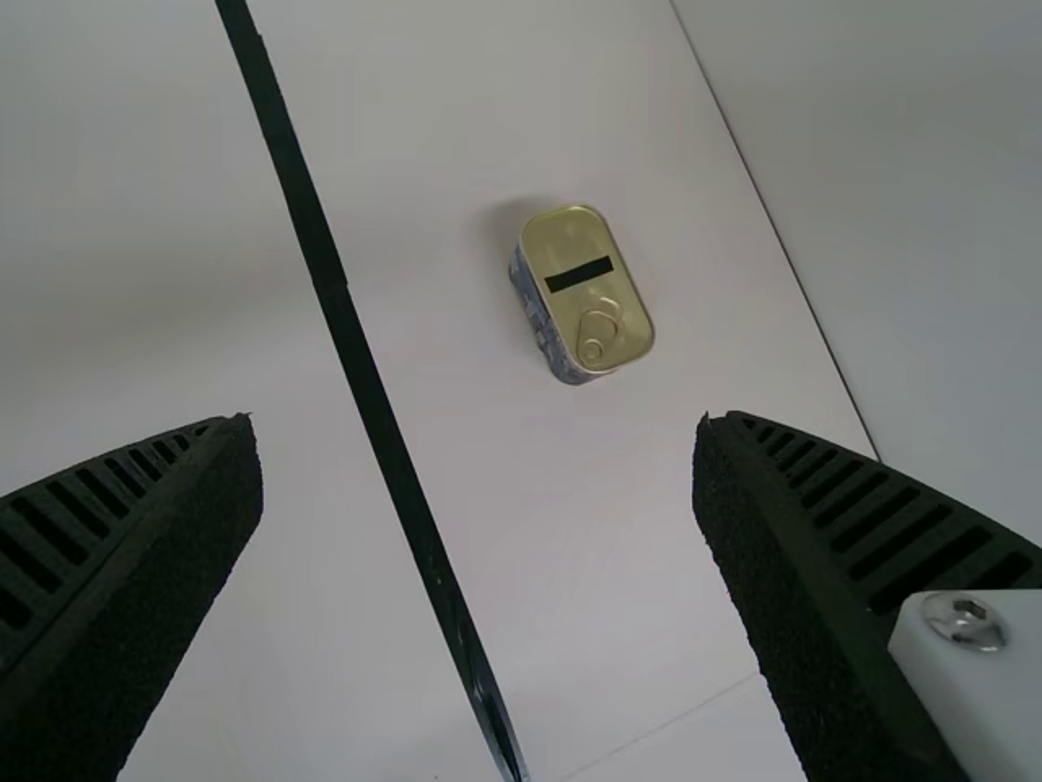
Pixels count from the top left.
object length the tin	10.2cm
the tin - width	6.6cm
